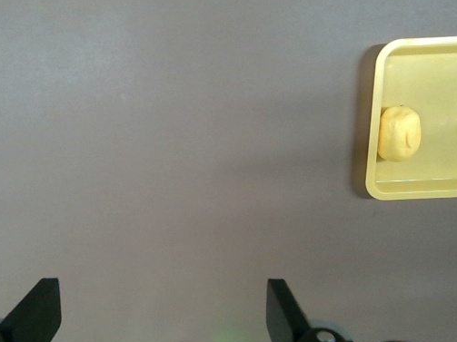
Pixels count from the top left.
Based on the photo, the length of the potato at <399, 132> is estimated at 90 mm.
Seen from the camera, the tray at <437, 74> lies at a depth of 570 mm.
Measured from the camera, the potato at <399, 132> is 552 mm away.
